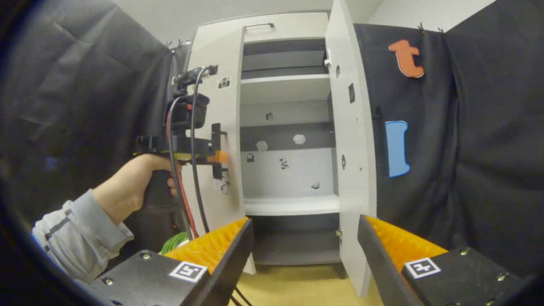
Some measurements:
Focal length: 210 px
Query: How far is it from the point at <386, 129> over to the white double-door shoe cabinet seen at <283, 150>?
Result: Close to 451 millimeters.
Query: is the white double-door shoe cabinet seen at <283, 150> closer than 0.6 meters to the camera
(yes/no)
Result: no
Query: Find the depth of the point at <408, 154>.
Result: About 737 millimeters.
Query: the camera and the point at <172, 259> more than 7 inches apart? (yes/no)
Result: no
